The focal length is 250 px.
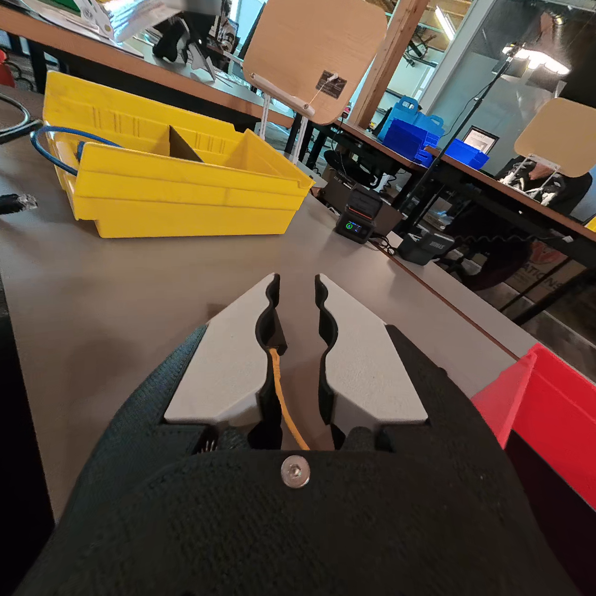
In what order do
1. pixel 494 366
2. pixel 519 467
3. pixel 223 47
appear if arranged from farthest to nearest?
pixel 223 47, pixel 494 366, pixel 519 467

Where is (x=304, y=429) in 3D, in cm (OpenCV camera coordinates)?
(0.6, 11.2, 21.3)

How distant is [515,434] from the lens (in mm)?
181

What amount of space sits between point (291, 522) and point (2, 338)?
0.834 feet

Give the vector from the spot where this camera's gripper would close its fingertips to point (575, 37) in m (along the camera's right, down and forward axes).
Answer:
(2.746, -2.564, 2.323)

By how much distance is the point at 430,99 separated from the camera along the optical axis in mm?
3248

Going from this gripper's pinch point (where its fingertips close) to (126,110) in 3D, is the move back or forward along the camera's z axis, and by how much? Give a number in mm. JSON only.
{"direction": "forward", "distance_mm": 201}

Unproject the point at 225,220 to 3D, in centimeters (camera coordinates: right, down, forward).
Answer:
(-10.1, -10.7, 34.8)

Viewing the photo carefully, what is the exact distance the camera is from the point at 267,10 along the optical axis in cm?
63.0

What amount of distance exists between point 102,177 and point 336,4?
27.08 inches

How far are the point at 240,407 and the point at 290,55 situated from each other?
83.5 centimetres

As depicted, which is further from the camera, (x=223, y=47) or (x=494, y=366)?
(x=223, y=47)

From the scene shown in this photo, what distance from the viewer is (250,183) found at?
12.58 inches

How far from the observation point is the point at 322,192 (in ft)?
2.531

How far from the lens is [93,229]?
11.17 inches

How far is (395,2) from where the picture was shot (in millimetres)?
4834

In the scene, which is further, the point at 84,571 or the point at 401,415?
the point at 401,415

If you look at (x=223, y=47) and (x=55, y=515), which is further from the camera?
(x=223, y=47)

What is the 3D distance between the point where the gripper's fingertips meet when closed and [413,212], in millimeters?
2170

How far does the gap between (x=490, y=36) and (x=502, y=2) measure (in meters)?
0.274

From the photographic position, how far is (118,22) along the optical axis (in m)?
0.563

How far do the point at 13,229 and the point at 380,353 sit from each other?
1.165 feet

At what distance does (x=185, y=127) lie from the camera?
40.9 cm

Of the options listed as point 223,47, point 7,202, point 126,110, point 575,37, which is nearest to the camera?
point 7,202

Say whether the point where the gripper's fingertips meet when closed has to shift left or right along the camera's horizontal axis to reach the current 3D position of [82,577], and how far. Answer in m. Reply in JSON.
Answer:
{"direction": "left", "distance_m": 0.033}

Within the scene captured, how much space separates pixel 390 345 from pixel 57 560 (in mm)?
89

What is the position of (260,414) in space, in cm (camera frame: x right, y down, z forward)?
(-1.1, 3.4, 7.3)
